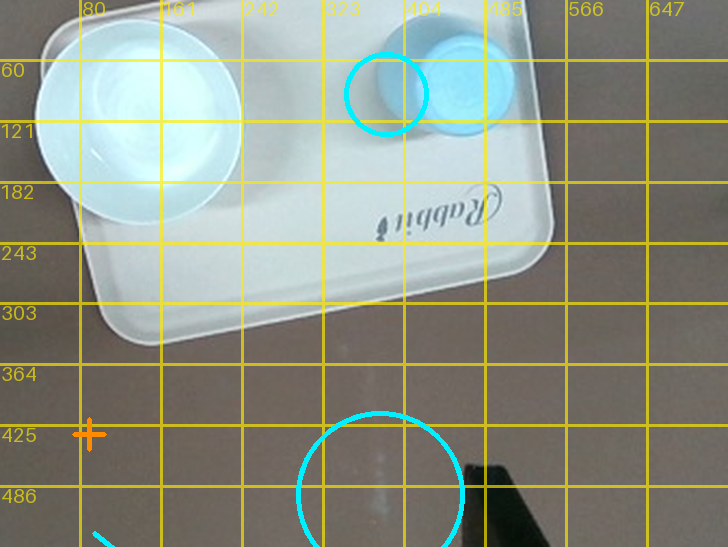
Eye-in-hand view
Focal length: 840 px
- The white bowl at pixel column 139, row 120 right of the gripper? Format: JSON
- {"answer": false}
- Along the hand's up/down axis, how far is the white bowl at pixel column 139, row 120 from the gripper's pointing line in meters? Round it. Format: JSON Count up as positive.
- {"up_m": 0.06}
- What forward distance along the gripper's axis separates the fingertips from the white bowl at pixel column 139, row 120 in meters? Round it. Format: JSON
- {"answer_m": 0.36}
